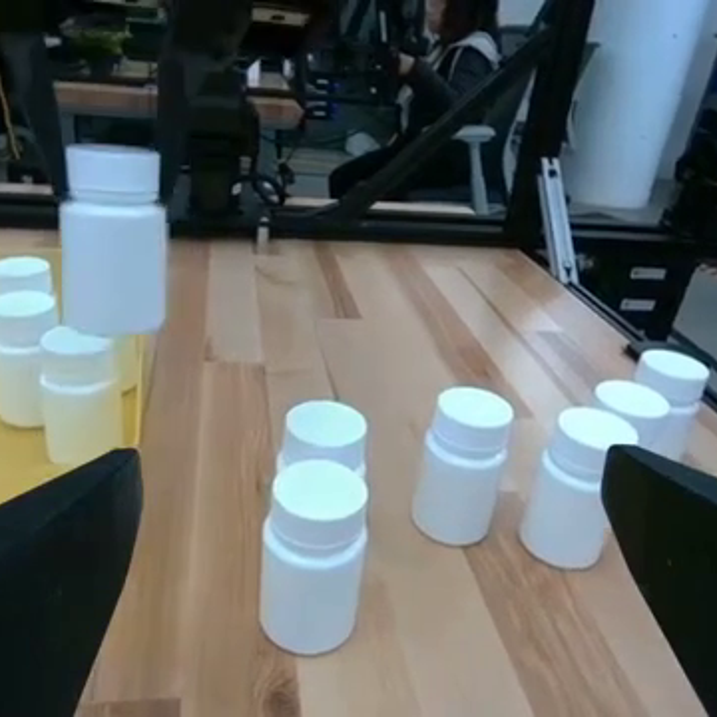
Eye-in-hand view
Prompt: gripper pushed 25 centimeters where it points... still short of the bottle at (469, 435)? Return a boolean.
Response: False

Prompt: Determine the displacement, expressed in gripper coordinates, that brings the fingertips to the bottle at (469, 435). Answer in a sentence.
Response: Go 5.6 centimeters right, 7.4 centimeters down and 16.7 centimeters forward.

